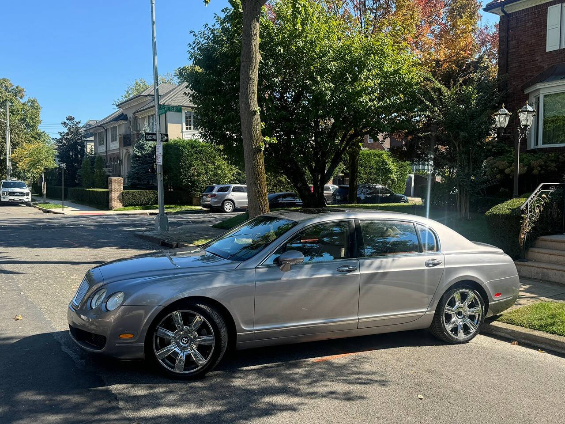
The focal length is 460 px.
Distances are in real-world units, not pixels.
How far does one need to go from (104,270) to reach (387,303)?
9.61ft

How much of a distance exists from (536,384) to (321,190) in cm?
1344

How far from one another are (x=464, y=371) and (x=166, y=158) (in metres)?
29.2

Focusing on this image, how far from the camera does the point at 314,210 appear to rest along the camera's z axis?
546 centimetres

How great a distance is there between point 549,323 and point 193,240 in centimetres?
940

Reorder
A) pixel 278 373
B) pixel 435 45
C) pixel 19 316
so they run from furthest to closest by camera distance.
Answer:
1. pixel 435 45
2. pixel 19 316
3. pixel 278 373

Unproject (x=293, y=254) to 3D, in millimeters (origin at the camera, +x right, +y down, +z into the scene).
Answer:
(110, 413, 4484)

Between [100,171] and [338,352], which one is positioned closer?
[338,352]

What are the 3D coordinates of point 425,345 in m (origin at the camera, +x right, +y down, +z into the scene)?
(1.63, 1.52, 5.21)

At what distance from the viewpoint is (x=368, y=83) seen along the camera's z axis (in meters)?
14.1

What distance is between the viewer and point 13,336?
16.7 feet

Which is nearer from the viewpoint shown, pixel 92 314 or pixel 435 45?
pixel 92 314

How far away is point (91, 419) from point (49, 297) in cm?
415

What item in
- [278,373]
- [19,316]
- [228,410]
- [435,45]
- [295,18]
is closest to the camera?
[228,410]

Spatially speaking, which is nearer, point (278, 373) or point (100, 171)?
point (278, 373)

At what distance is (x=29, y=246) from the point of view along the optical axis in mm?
12438

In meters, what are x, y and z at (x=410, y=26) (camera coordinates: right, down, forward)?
(5.16, -7.50, 18.47)

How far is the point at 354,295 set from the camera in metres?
4.69

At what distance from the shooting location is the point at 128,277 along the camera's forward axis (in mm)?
4176

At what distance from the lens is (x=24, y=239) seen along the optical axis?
13.8 m

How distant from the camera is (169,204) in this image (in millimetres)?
31172

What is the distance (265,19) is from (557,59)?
982cm

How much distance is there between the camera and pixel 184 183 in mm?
30938
